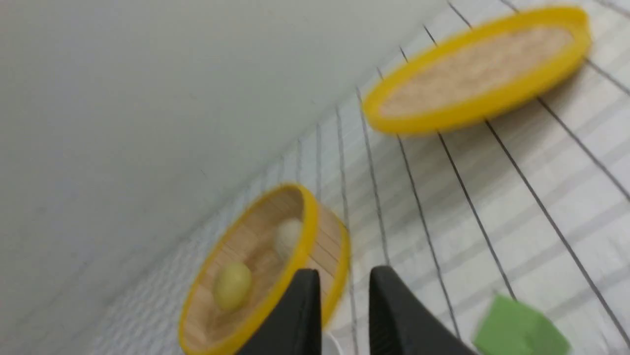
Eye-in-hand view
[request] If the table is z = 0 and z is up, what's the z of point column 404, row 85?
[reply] 4.8 cm.
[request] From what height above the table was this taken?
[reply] 26.4 cm.
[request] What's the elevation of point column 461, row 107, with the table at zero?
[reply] 7.7 cm.
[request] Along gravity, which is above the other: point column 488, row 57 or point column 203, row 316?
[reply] Point column 203, row 316.
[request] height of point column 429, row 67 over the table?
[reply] 3.8 cm.
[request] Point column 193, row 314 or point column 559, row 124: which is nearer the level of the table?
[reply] Point column 559, row 124.
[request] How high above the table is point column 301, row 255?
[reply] 5.7 cm.
